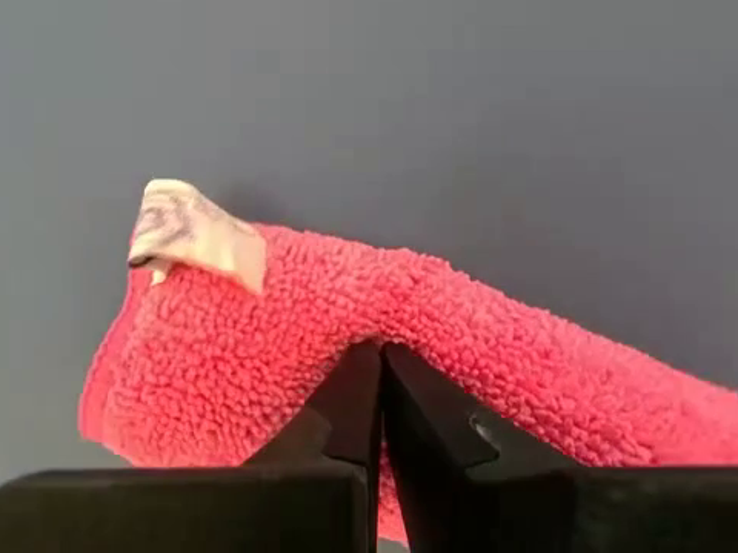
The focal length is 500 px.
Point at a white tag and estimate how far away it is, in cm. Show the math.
Pixel: (194, 235)
Endpoints: (133, 228), (263, 240)
Size in pixels = sqrt((263 - 133)**2 + (240 - 228)**2) = 131 px
True size ~ 2.6 cm
Depth = focal length * true size / size in pixels = 500 * 2.6 / 131 = 9.9 cm
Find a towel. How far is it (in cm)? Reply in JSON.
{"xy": [239, 369], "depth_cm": 10.1}
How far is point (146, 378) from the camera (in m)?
0.10
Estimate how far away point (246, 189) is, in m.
0.12
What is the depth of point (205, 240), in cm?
10.0
